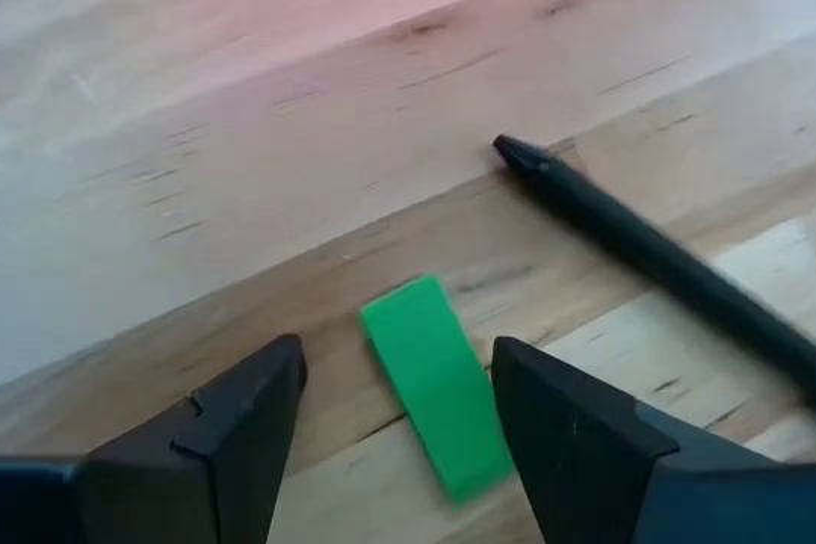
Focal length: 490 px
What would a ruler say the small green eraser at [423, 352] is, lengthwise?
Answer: 4.6 cm
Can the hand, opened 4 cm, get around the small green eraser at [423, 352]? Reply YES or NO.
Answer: YES
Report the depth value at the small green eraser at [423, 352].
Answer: 10.4 cm
